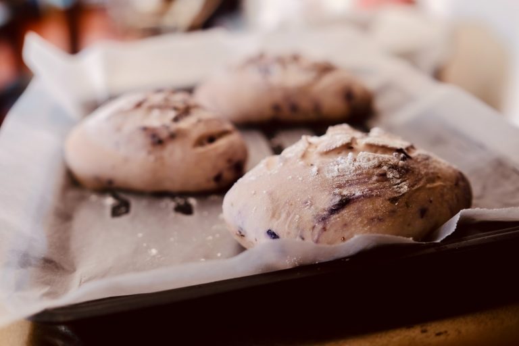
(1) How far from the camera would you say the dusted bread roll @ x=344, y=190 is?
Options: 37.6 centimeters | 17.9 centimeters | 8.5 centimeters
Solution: 37.6 centimeters
